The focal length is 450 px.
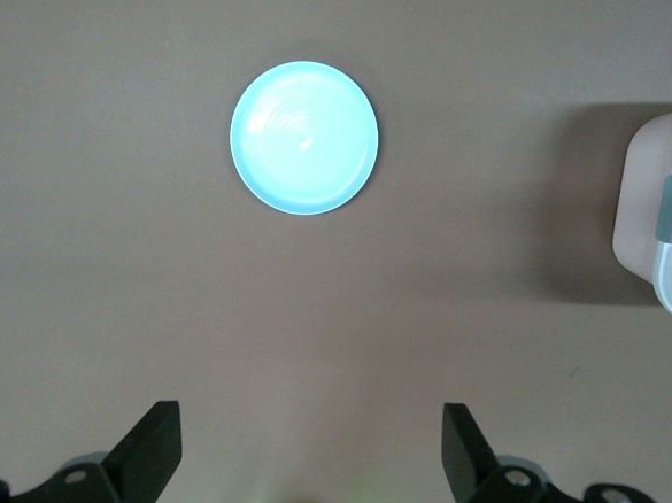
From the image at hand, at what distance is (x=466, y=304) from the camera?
23.83 inches

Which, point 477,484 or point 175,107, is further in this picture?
point 175,107

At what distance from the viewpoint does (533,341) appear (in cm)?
61.1

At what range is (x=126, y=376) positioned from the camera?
659mm

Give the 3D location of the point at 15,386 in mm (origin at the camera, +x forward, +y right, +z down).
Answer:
(674, -490, 206)

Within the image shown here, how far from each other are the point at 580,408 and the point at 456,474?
1.996ft

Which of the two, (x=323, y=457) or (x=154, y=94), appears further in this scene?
(x=323, y=457)

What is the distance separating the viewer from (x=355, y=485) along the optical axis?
26.65 inches

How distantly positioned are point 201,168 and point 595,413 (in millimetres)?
650

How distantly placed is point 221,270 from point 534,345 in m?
0.447

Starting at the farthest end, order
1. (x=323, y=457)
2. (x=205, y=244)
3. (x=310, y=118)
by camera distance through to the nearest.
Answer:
(x=323, y=457)
(x=205, y=244)
(x=310, y=118)

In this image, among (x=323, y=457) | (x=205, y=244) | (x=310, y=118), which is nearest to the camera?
(x=310, y=118)

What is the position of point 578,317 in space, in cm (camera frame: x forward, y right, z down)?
(60.0, 33.1, 9.0)

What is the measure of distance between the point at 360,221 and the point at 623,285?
36.2 centimetres

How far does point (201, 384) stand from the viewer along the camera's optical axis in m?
0.655

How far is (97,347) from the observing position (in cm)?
65.2

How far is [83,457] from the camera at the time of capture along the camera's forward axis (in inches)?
27.11

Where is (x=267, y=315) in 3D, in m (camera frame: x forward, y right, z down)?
(0.625, -0.097, 0.090)

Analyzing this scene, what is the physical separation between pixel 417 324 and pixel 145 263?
38.8cm

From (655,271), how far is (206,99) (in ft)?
1.790

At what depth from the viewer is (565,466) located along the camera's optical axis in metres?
0.650

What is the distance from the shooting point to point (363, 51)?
545 mm

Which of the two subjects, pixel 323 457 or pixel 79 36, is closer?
pixel 79 36
